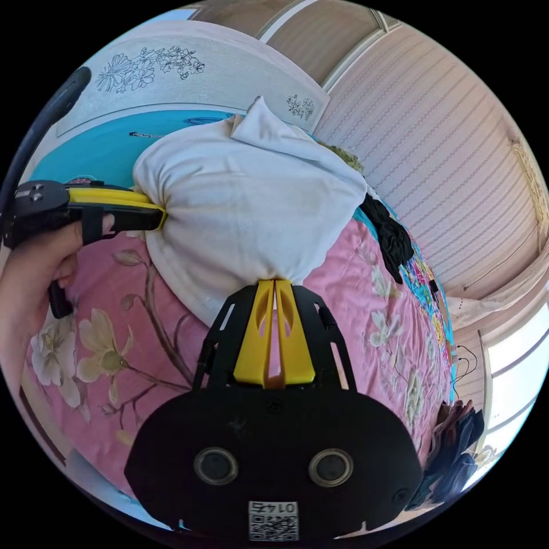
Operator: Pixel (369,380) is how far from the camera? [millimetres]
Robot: 268
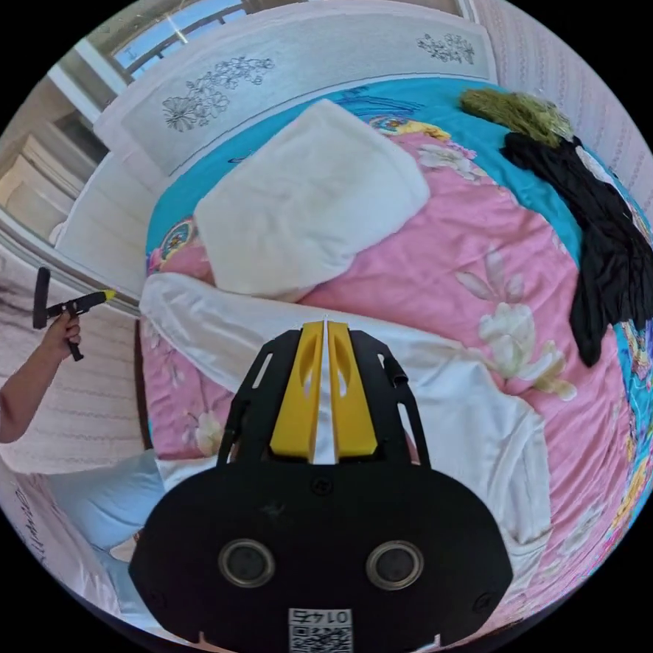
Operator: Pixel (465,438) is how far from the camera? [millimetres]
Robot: 212
